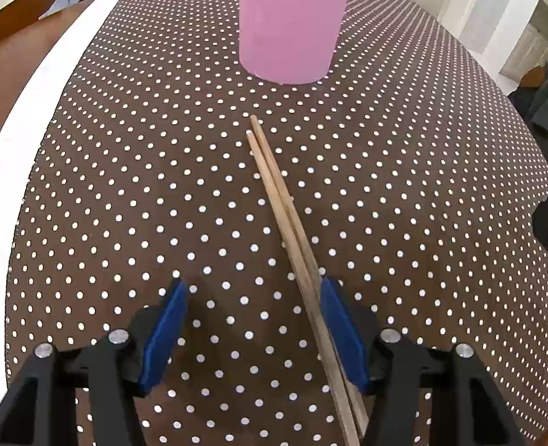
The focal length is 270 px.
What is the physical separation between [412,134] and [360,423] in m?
0.200

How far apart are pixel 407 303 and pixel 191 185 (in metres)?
0.142

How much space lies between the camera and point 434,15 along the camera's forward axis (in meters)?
0.348

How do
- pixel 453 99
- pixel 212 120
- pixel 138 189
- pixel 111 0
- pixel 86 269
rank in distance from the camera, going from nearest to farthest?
1. pixel 86 269
2. pixel 138 189
3. pixel 212 120
4. pixel 453 99
5. pixel 111 0

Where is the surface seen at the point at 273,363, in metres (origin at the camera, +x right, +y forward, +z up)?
(0.001, 0.119, -0.068)

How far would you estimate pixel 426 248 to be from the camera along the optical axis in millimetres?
150

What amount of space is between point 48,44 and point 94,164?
0.295 metres

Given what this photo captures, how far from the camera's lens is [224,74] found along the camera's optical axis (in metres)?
0.193

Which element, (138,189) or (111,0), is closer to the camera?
(138,189)

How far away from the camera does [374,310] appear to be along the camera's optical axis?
133mm

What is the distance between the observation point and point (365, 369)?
68 mm

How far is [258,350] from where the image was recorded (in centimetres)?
12.1

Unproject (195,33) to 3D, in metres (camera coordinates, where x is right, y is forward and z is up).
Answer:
(-0.076, 0.219, 0.194)

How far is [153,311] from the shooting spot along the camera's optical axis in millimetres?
87

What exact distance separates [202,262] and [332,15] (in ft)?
0.565

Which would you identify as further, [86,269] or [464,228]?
[464,228]

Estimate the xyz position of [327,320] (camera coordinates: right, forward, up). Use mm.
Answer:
(22, 105, -40)

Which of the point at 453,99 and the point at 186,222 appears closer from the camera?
the point at 186,222

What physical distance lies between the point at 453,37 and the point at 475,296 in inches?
18.59

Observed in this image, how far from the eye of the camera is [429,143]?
0.188 metres

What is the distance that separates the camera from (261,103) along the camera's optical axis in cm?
18.3

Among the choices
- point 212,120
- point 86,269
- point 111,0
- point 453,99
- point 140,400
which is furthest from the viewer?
point 111,0

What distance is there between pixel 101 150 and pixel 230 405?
17.6 cm
